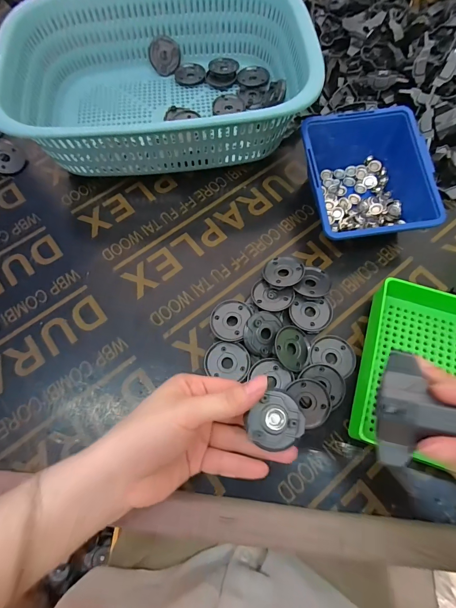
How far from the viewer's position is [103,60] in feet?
1.390

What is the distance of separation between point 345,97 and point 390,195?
0.498 feet

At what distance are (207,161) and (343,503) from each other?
36.6 cm

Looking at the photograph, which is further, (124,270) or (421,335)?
(124,270)

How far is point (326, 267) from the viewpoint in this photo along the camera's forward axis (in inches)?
13.38

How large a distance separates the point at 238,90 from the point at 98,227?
26.9 cm

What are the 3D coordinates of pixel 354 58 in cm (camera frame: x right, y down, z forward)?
(17.9, -34.7, 44.3)

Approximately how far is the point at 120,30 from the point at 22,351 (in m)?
0.425

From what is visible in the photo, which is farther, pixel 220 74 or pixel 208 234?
pixel 220 74

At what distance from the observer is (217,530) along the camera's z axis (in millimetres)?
248

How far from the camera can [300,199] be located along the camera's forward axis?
0.375 m

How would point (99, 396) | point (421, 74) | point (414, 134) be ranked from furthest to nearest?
point (421, 74), point (414, 134), point (99, 396)

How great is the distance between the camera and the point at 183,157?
13.76 inches

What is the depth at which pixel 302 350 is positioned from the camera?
0.302m

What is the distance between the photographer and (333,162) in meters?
0.388

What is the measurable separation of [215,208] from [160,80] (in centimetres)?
23.2

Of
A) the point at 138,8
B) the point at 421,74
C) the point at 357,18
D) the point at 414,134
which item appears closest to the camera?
the point at 414,134

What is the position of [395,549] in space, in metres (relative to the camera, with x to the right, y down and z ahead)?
(0.126, 0.186, 0.237)

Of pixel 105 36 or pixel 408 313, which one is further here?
pixel 105 36

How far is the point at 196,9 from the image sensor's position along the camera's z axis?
41.4cm

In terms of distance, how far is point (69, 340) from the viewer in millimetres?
311

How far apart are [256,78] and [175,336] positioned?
14.78 inches

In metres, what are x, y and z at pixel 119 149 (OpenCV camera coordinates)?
(-0.113, -0.162, 0.328)
